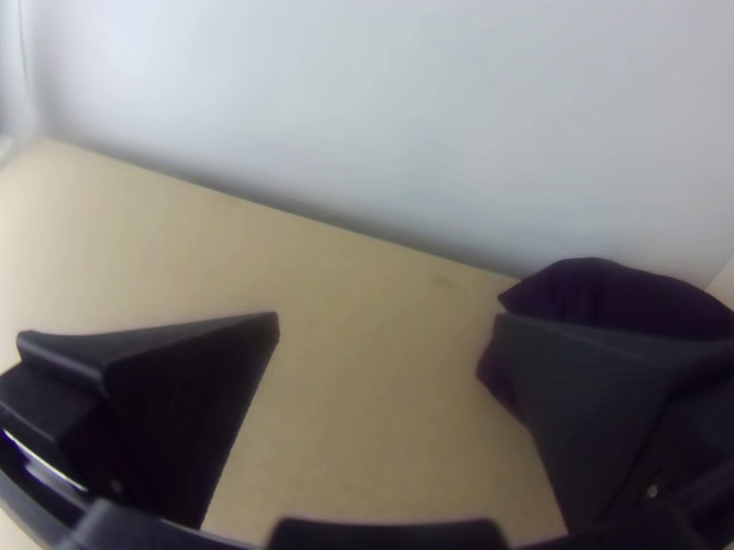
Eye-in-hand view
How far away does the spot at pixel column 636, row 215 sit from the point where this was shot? 17.3 inches.
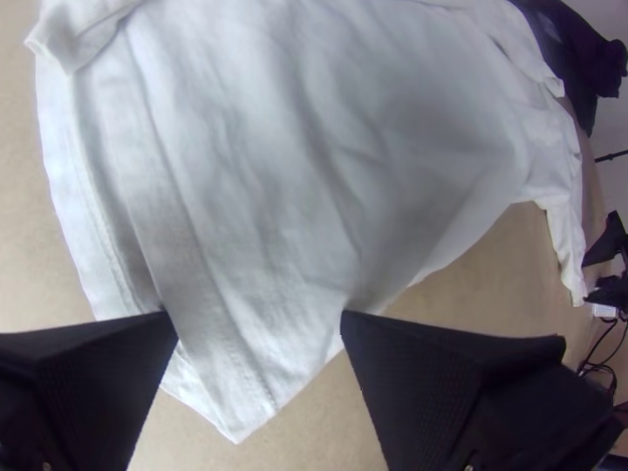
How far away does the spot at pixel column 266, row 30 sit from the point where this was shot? 4.3 inches.
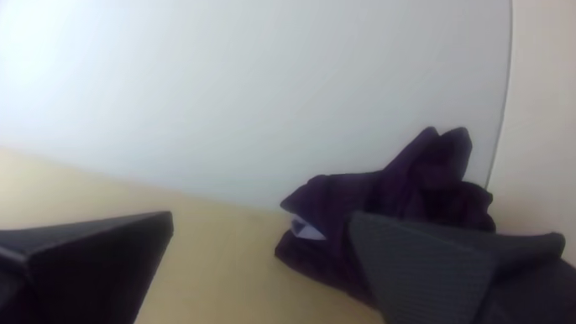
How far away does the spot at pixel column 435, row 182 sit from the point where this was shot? 10.5 inches.
